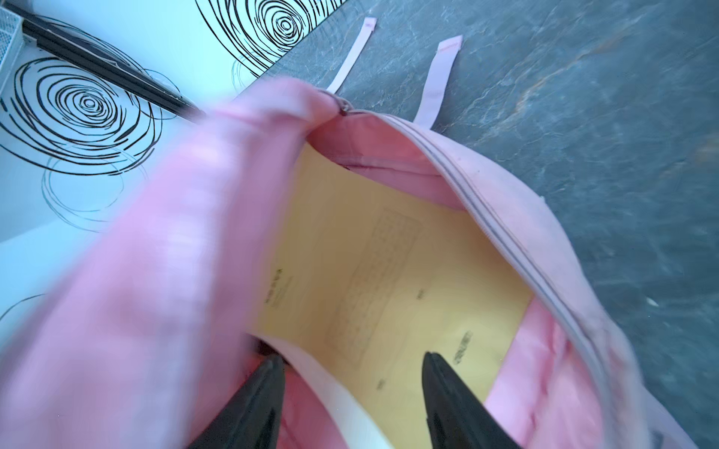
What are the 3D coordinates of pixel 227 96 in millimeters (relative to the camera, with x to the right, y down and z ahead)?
(-358, -344, 729)

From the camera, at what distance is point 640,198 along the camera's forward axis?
164 mm

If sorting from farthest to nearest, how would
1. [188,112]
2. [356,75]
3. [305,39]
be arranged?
[188,112] → [305,39] → [356,75]

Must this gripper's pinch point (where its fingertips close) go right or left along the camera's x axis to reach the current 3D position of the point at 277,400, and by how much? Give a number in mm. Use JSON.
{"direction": "left", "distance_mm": 24}

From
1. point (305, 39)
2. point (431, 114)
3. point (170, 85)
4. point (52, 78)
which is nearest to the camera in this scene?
point (431, 114)

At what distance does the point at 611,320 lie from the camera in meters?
0.16

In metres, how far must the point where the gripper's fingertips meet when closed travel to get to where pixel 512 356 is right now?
0.14

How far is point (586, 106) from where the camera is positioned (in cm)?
19.2

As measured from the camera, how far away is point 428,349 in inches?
7.69

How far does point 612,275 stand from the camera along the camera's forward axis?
0.539ft

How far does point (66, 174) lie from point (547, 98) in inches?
34.74

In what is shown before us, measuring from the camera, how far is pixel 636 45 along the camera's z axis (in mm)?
182

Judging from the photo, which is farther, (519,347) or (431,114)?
(431,114)

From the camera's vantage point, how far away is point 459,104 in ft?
0.85

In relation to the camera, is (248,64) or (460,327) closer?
(460,327)

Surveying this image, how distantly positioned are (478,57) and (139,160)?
0.81 m

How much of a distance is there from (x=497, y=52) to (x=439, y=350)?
26.4 cm

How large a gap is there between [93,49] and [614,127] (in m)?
0.97

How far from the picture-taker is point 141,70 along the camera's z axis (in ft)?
2.19

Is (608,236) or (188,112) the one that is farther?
(188,112)

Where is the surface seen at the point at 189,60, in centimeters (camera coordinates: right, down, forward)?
(-40.5, -38.3, 63.0)

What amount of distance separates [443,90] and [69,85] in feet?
2.75

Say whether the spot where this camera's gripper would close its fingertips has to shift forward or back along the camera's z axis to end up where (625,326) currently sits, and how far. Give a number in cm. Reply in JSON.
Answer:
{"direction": "forward", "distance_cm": 6.2}

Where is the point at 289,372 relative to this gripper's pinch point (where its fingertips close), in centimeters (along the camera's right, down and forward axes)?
(-4.5, 5.6, 9.6)

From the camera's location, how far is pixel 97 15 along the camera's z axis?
0.54 metres

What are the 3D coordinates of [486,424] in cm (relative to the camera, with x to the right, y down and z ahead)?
(3.3, 4.5, 6.0)

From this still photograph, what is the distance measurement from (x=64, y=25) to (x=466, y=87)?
2.876 ft
